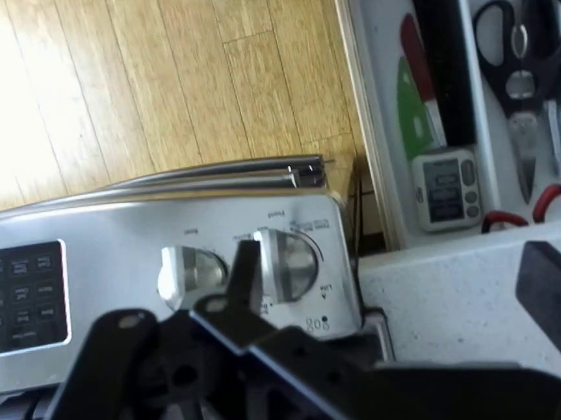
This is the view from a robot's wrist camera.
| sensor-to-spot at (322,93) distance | 1.255 metres. |
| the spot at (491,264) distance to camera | 0.343 metres. |
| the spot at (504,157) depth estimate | 0.469 metres. |
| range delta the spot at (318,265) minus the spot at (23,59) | -1.018 metres. |
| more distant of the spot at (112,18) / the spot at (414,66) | The spot at (112,18). |
